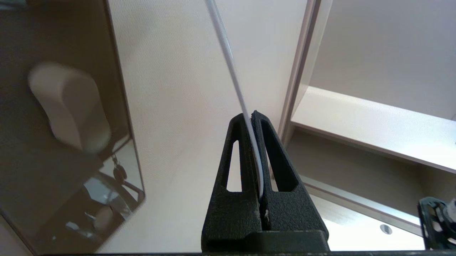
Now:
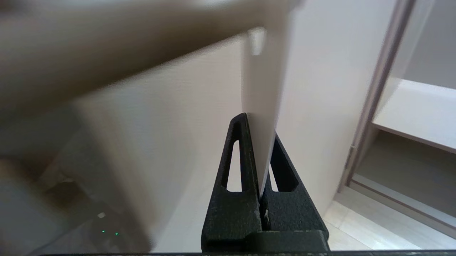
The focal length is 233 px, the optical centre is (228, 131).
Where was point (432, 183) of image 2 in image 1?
[334, 169]
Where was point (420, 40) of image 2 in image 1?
[318, 55]
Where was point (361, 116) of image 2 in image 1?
[282, 115]
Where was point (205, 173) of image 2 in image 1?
[173, 148]
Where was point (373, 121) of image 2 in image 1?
[291, 119]
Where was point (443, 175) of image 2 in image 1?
[341, 162]
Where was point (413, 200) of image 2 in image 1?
[323, 183]
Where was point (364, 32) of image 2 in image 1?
[283, 41]
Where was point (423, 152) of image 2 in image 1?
[326, 145]
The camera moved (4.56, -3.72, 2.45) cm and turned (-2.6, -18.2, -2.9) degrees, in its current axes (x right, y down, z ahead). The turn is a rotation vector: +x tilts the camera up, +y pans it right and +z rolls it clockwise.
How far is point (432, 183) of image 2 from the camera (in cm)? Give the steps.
Same point in image 1: (334, 169)
Lens distortion: small
With the camera's turn undone = (334, 169) rotated by (2.6, 18.2, 2.9) degrees = (439, 174)
Disparity in y = 174 − 183 = -9 px, too small to triangulate
Depth by eye ≈ 106.0 cm
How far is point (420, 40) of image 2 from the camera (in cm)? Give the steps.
Same point in image 1: (318, 55)
Lens distortion: small
With the camera's turn undone = (318, 55) rotated by (2.6, 18.2, 2.9) degrees = (427, 33)
Disparity in x = 427 − 420 = 7 px, too small to triangulate
Depth by eye ≈ 104.8 cm
